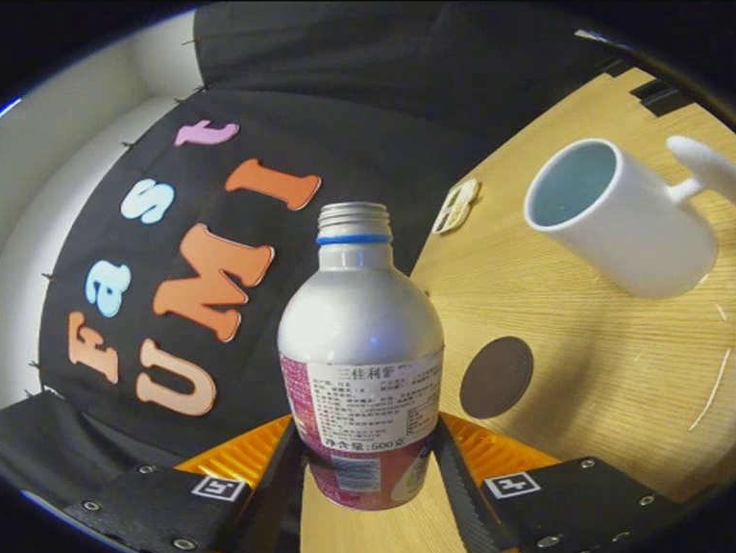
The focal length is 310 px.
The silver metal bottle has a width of 58 mm.
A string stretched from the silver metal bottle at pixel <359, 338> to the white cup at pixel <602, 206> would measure 111 mm.
